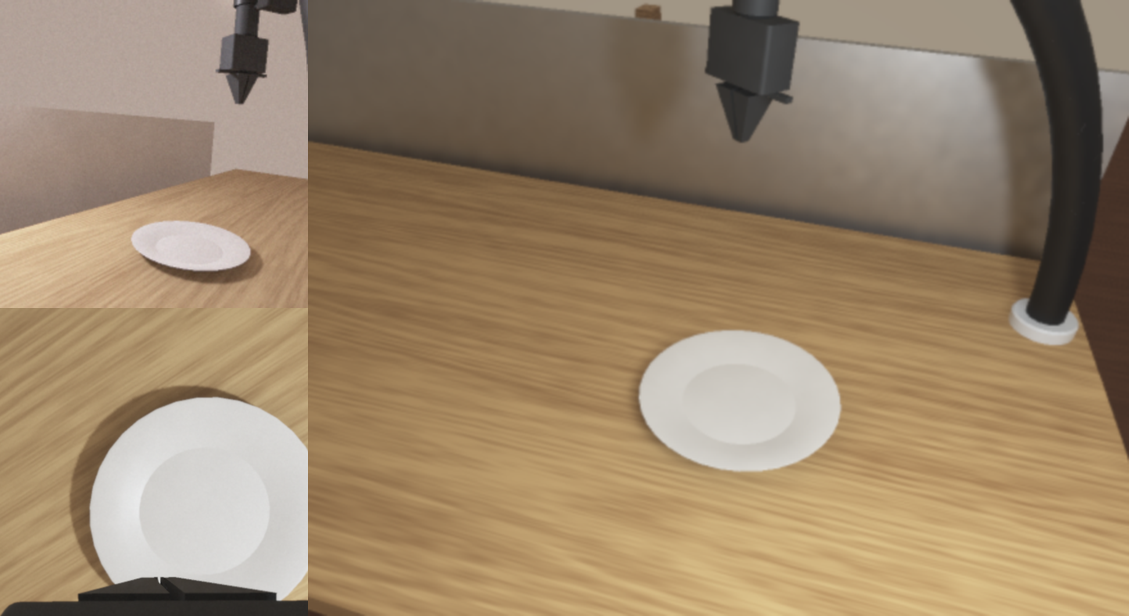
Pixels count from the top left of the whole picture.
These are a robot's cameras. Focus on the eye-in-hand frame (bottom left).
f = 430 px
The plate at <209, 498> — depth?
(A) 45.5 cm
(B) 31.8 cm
A
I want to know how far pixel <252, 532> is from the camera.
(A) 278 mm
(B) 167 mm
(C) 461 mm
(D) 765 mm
C
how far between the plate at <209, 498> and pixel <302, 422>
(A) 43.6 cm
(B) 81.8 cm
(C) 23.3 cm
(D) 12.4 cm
D
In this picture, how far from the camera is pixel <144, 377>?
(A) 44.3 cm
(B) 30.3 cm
A
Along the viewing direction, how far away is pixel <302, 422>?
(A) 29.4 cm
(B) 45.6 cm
B
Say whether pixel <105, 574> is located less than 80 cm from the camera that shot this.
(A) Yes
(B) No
A
